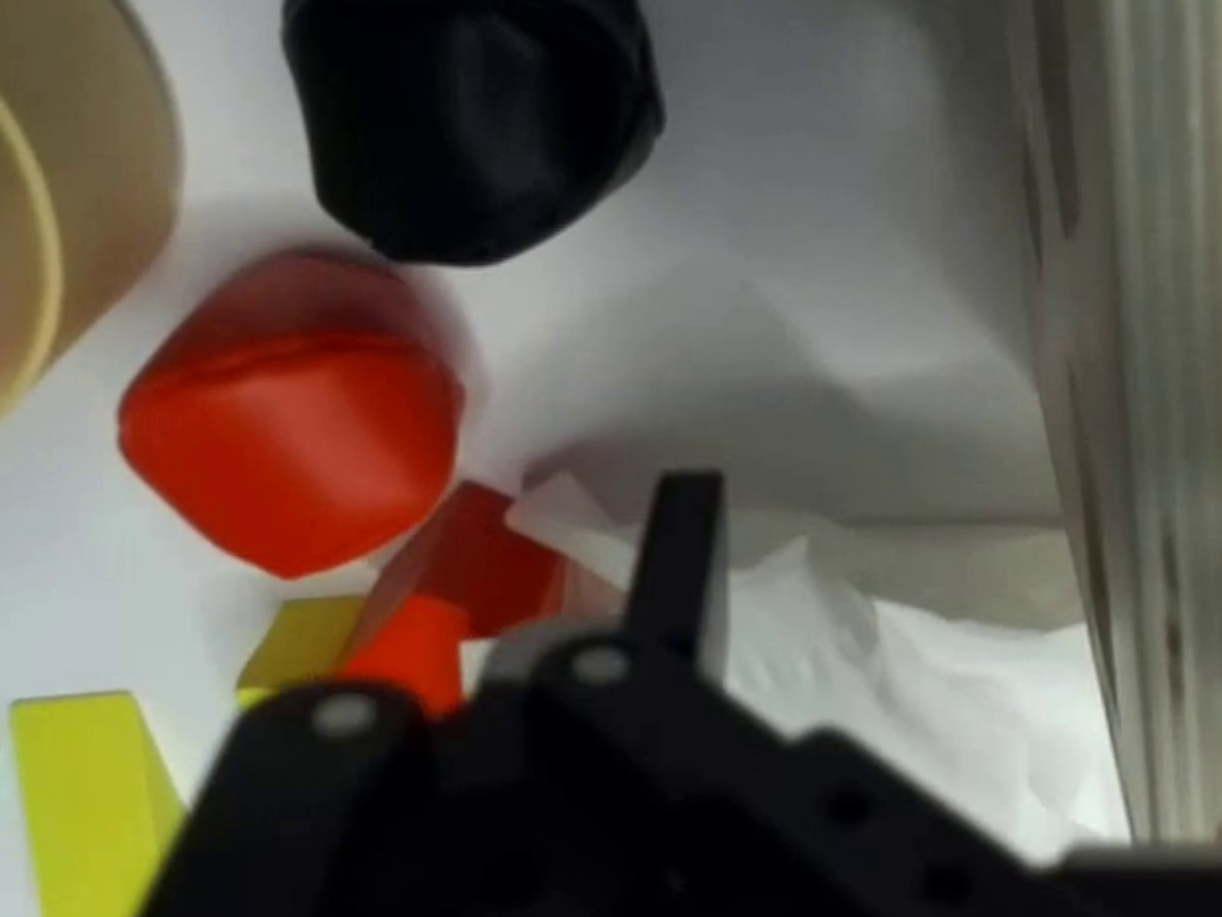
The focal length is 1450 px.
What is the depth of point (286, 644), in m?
0.295
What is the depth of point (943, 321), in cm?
27.7
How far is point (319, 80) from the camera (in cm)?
21.5
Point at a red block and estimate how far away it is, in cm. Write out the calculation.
Location: (294, 403)
Edge pixels: (194, 528), (419, 303)
Size in pixels = sqrt((419 - 194)^2 + (528 - 303)^2) = 318 px
True size ≈ 5.4 cm
Distance from the camera = focal length * true size / size in pixels = 1450 * 5.4 / 318 = 24.6 cm
